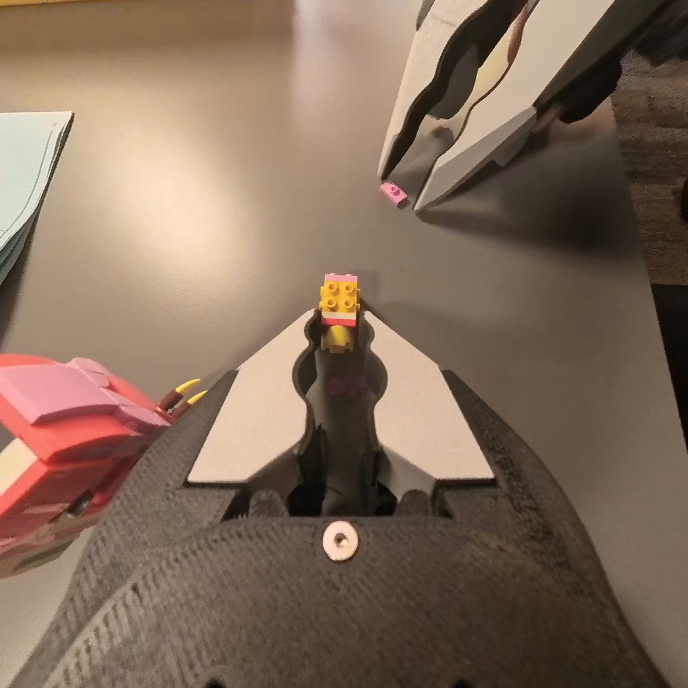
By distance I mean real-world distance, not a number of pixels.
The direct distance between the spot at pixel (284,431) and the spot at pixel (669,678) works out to 17.7cm.
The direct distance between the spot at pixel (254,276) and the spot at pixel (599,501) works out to 19.9cm.
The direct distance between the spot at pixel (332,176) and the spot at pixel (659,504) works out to 23.5cm.
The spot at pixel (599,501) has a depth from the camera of 12.7cm.
